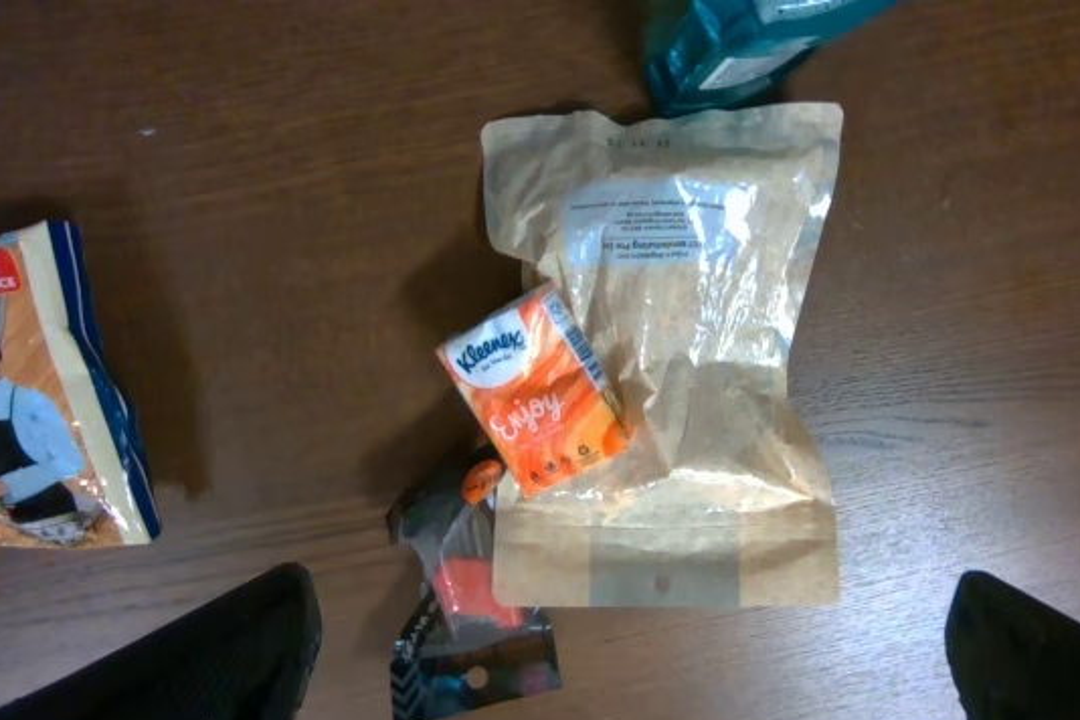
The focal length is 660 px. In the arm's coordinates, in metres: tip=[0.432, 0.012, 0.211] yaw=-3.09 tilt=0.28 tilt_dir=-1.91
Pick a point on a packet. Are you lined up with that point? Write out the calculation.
Packet: pixel (662, 213)
Going straight down, the gripper lands at: (587, 377)
Error right in the image ≈ 0.030 m
Error up in the image ≈ 0.065 m
Image right, in the arm's axes = (cos(yaw), sin(yaw)) = (cos(-3.09), sin(-3.09)) = (-0.999, -0.052)
Image up, in the arm's axes = (-sin(yaw), cos(yaw)) = (0.052, -0.999)
Move = error right · image right + error up · image up = 0.030 · (-0.999, -0.052) + 0.065 · (0.052, -0.999) = (-0.027, -0.066) m
New position = tip + move = (0.432, 0.012) + (-0.027, -0.066) = (0.405, -0.054) m
Distance to move = √((-0.027)² + (-0.066)²) = 0.071 m
Lined up (within 0.02 m)? 0.071 ≥ 0.02, so no
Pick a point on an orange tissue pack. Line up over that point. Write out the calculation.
Orange tissue pack: pixel (522, 365)
Going straight down, the gripper lands at: (587, 377)
Error right in the image ≈ -0.026 m
Error up in the image ≈ 0.005 m
Image right, in the arm's axes = (cos(yaw), sin(yaw)) = (cos(-3.09), sin(-3.09)) = (-0.999, -0.052)
Image up, in the arm's axes = (-sin(yaw), cos(yaw)) = (0.052, -0.999)
Move = error right · image right + error up · image up = -0.026 · (-0.999, -0.052) + 0.005 · (0.052, -0.999) = (0.026, -0.004) m
New position = tip + move = (0.432, 0.012) + (0.026, -0.004) = (0.458, 0.008) m
Distance to move = √(0.026² + (-0.004)²) = 0.026 m
Lined up already (within 0.02 m)? 0.026 ≥ 0.02, so no
